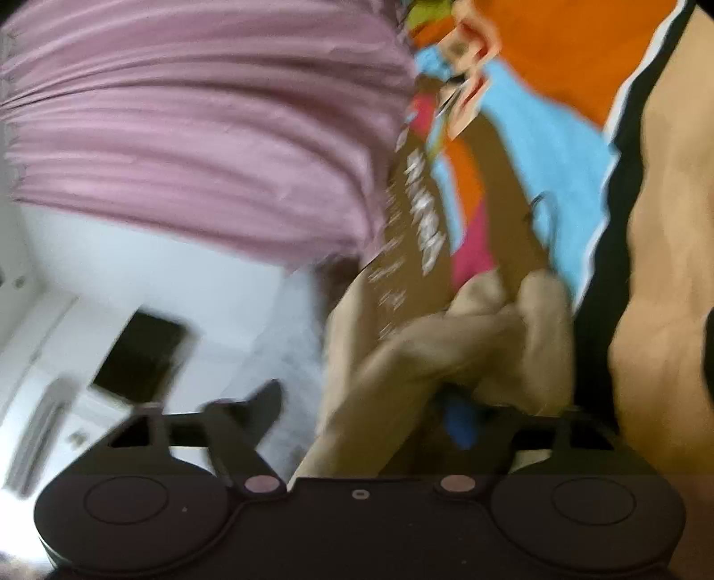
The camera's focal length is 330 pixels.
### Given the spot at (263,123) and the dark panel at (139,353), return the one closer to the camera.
The spot at (263,123)

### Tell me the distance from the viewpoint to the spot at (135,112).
About 38.1 inches

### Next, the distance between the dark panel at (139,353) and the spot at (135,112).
About 57.7 inches

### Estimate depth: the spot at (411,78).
About 36.9 inches

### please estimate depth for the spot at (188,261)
About 65.4 inches

